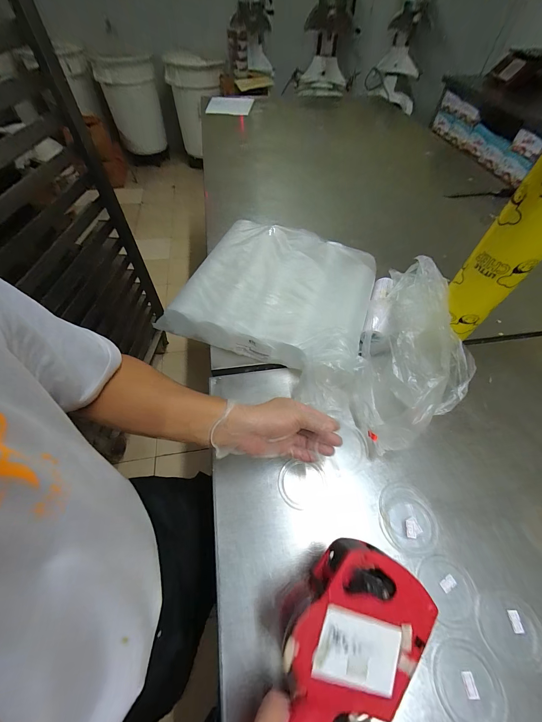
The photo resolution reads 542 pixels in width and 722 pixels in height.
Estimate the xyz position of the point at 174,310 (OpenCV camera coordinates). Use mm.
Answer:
(-181, -94, 510)

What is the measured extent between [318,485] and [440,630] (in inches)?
8.27

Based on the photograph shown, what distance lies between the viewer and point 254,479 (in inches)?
16.53

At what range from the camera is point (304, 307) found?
20.69 inches

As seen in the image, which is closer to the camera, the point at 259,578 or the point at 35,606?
the point at 35,606

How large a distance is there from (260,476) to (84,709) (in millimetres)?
265

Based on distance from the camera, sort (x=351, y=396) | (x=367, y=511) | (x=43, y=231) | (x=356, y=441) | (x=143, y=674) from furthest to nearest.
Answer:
(x=43, y=231), (x=351, y=396), (x=356, y=441), (x=367, y=511), (x=143, y=674)

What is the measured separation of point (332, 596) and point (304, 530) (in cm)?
11.6

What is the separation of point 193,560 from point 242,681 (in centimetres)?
17.4

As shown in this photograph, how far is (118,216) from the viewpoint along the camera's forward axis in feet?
3.552

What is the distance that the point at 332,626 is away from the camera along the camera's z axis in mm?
262

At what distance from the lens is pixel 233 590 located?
1.138 ft

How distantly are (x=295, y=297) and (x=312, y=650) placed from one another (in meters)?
0.490

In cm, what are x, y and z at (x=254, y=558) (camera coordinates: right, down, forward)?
(-2.2, 26.5, 36.4)

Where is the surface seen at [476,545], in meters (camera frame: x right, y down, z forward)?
(0.292, 0.263, 0.386)

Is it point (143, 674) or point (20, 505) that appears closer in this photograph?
point (20, 505)

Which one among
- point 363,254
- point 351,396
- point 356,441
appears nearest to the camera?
point 356,441

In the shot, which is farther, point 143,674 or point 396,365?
point 396,365

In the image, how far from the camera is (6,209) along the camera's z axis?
110.9cm

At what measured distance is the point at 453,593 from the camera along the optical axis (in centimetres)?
35.2

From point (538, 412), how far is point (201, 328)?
2.189ft

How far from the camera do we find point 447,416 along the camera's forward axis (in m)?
0.501

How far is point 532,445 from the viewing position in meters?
0.483
